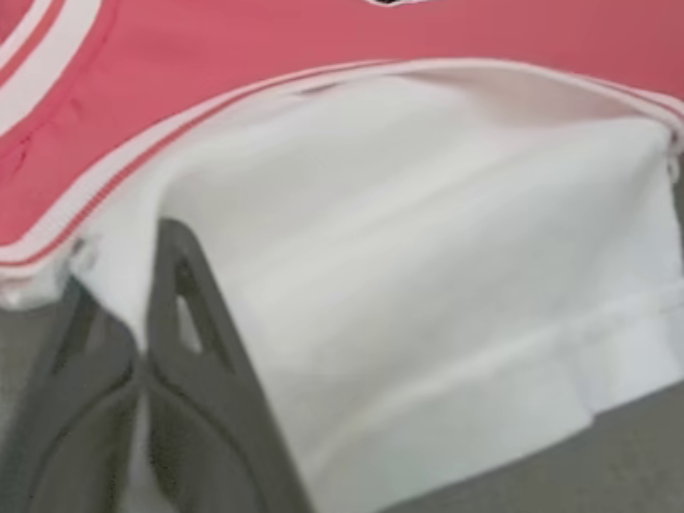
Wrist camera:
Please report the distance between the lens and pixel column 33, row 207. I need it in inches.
7.5 in
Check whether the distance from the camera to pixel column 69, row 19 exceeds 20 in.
No
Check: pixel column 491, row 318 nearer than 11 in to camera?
Yes
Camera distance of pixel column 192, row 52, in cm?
23.5 cm
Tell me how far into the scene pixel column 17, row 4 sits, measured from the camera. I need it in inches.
9.3 in
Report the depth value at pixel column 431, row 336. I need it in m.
0.131 m
